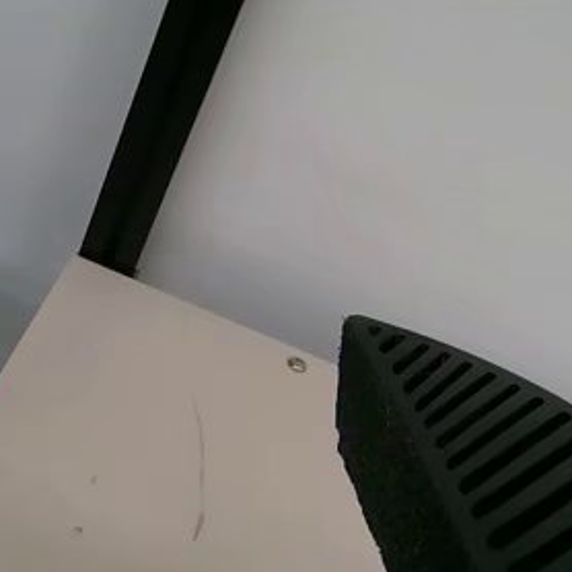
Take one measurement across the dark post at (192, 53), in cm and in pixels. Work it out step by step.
Physical size ≈ 3.9 cm
Edges: (154, 38), (217, 64)
Size in pixels = √((217 − 154)² + (64 − 38)²) = 68 px
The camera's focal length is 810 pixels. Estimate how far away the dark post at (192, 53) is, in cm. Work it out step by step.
Depth = focal length × physical size ÷ size in pixels = 810 × 3.9 ÷ 68 = 46.5 cm
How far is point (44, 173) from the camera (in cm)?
56.9
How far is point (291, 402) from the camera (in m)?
0.505
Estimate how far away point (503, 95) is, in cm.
48.9
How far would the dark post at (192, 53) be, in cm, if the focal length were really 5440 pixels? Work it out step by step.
Depth = focal length × physical size ÷ size in pixels = 5440 × 3.9 ÷ 68 = 312.0 cm
